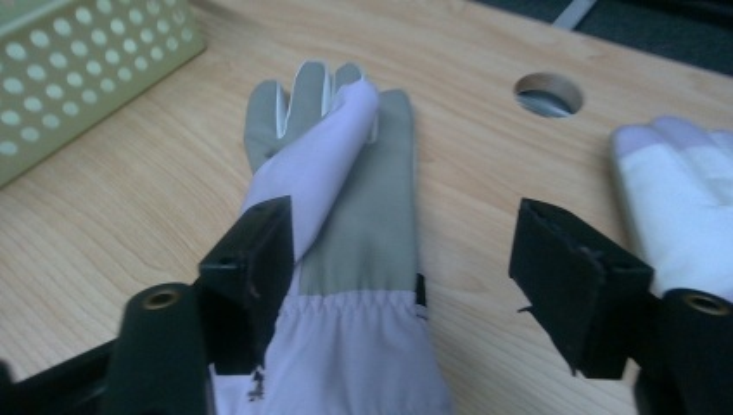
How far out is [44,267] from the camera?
0.224 m

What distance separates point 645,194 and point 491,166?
84 mm

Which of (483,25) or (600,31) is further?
(600,31)

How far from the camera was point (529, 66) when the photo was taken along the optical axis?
301 mm

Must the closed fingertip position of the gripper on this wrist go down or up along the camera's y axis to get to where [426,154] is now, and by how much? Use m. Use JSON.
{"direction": "up", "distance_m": 0.042}

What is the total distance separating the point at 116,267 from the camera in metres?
0.222

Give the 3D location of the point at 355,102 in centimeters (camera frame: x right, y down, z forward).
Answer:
(-0.6, -5.7, 20.7)

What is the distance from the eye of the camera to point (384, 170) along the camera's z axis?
222 millimetres

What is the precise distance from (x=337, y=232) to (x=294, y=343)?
57 mm

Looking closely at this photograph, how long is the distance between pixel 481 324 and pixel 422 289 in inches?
1.51

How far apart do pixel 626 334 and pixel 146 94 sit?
346mm

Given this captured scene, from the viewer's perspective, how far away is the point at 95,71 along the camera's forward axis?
0.267 m

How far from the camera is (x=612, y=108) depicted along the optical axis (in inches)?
10.71

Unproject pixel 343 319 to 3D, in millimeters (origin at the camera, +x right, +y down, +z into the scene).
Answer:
(-10, 50, 168)

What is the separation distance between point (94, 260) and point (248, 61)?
0.637ft

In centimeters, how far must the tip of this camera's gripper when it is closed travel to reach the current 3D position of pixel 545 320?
4.6

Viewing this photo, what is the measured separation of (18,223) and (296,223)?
0.654ft

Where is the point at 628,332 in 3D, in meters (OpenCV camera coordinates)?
(0.049, 0.023, 0.069)

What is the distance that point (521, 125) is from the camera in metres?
0.266

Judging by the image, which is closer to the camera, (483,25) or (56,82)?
(56,82)

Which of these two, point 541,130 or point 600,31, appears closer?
point 541,130

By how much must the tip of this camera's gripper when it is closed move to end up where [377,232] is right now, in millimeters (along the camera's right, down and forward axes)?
(-3, 7, 85)

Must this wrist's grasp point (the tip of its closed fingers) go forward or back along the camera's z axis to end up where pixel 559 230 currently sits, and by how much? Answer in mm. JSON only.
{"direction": "back", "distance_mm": 32}

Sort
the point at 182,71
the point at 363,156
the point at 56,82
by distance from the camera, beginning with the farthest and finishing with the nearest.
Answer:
the point at 182,71
the point at 56,82
the point at 363,156

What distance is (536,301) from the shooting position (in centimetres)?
8.8

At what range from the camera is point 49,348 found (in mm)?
198

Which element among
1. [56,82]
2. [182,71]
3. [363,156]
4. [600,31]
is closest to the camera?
[363,156]
